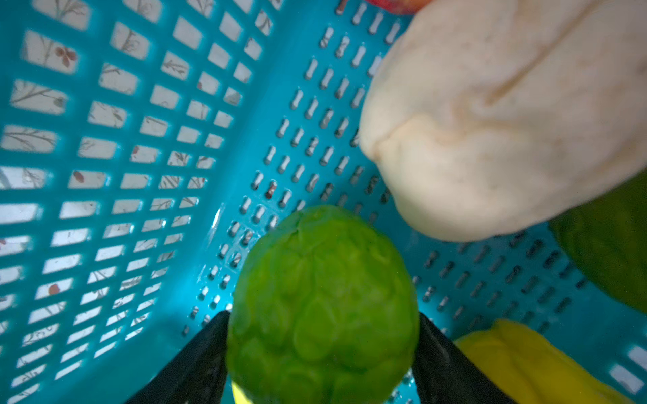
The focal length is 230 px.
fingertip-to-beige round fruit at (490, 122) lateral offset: right 36 mm
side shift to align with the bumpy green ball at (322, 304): right 1 mm
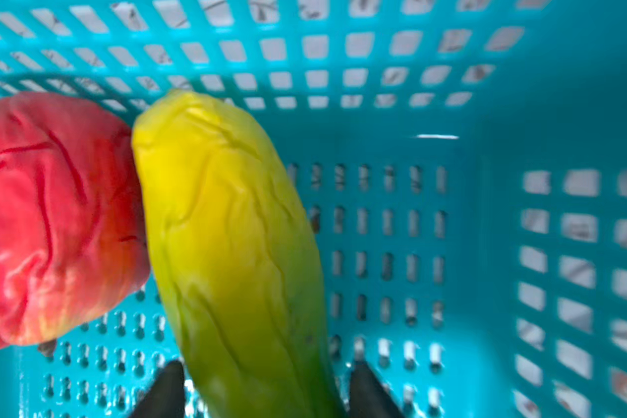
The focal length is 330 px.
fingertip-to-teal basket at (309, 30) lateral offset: right 11 mm
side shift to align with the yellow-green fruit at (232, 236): left 7 mm
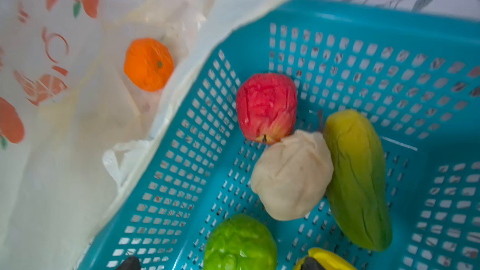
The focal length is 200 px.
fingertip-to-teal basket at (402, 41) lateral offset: right 134 mm
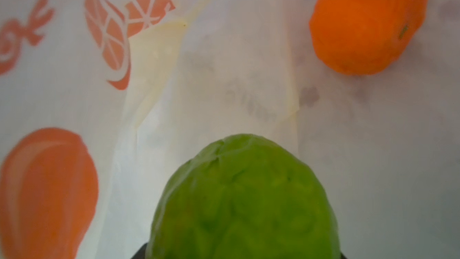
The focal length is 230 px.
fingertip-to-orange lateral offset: right 74 mm
